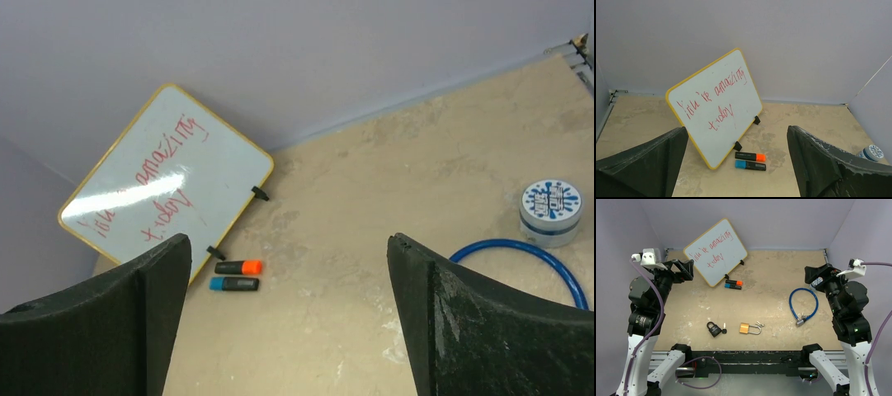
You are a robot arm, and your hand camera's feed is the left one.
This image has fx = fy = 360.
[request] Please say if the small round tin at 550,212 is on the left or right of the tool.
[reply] right
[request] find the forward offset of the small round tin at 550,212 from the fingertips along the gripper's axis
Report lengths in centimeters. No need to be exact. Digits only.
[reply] 17
